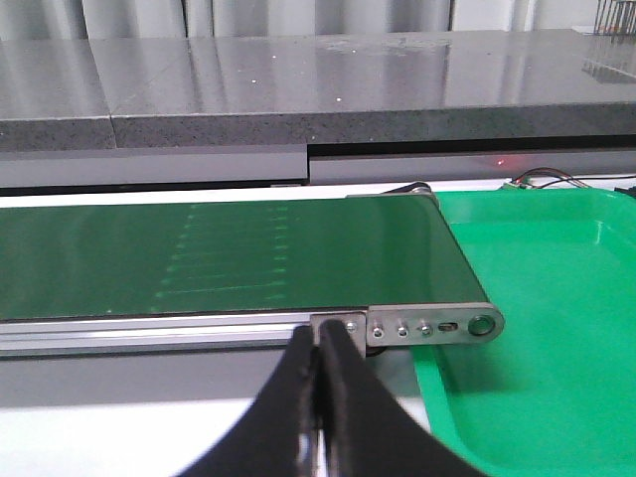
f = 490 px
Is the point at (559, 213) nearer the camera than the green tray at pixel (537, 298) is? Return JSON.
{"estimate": false}
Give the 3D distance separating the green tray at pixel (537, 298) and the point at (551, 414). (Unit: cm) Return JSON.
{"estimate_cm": 12.1}
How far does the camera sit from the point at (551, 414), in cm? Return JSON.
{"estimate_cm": 29.9}
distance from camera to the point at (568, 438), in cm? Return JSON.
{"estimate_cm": 28.5}
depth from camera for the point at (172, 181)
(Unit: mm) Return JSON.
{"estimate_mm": 603}
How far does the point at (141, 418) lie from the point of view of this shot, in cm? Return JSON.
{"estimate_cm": 30.9}
